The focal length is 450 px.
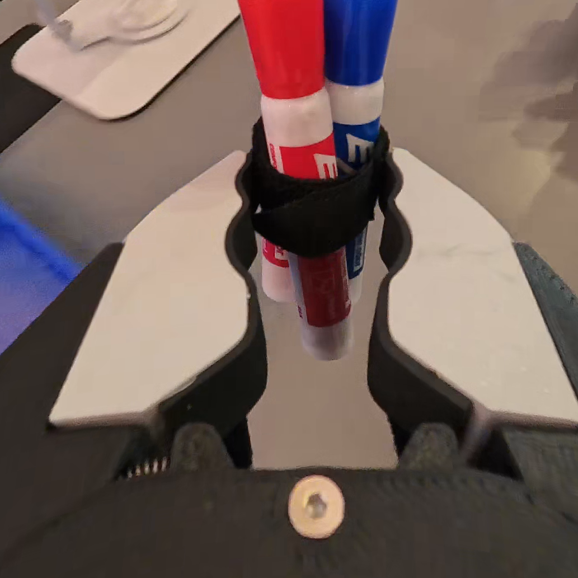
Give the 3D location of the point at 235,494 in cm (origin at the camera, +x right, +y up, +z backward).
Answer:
(-0.6, -2.1, -5.6)

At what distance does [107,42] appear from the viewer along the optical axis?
383 millimetres

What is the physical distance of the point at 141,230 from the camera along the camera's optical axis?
0.096m

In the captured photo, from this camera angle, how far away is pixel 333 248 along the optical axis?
118 millimetres

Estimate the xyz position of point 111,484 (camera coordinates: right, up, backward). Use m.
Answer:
(-0.020, -0.020, -0.059)

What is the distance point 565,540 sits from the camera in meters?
0.051

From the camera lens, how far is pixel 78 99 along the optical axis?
363 millimetres

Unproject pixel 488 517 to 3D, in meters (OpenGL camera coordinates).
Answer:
(0.021, -0.023, -0.053)

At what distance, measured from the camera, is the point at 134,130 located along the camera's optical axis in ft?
1.135

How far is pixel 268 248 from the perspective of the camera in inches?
5.54

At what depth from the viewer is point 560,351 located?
71mm

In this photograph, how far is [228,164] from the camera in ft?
0.378
